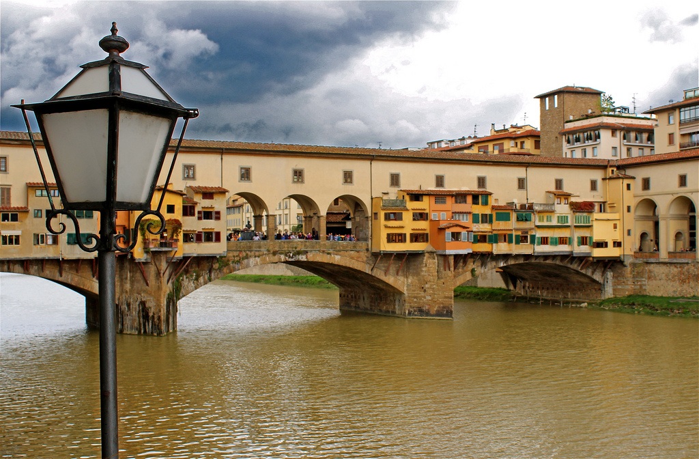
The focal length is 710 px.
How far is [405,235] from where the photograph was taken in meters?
31.3

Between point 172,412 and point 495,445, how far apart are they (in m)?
7.11

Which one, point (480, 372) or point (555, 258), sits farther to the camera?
point (555, 258)

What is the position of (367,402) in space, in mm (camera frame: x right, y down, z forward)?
(426, 4078, 16812)

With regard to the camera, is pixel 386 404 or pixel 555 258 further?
pixel 555 258

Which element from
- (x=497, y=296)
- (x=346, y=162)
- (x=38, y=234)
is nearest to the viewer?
(x=38, y=234)

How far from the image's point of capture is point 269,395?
17.5 m

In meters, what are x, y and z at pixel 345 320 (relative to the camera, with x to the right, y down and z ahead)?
(-0.19, 3.98, 31.16)

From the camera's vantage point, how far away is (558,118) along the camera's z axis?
5228 cm

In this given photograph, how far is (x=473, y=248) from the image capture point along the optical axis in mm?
32500

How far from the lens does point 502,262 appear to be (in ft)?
112

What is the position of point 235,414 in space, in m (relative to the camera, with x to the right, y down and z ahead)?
(-2.53, 4.10, 15.77)

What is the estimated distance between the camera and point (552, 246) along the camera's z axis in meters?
34.4

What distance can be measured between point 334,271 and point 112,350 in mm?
30145

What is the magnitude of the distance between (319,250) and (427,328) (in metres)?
5.56

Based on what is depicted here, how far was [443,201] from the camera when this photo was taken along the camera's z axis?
32.0 m

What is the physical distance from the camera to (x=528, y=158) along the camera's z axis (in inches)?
1407

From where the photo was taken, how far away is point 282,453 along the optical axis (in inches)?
515

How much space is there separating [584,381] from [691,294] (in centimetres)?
1788

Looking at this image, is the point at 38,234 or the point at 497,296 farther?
the point at 497,296

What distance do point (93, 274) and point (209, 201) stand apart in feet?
16.2

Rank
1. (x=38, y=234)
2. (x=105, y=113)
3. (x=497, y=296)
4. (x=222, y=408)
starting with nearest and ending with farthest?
1. (x=105, y=113)
2. (x=222, y=408)
3. (x=38, y=234)
4. (x=497, y=296)

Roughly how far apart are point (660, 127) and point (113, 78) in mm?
45827
